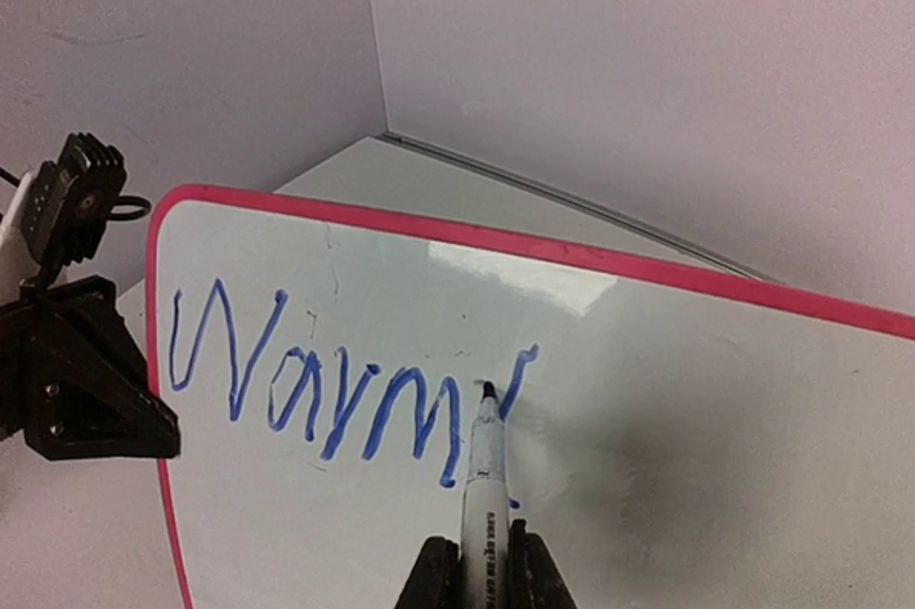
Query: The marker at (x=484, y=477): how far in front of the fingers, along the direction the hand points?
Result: 1.8 cm
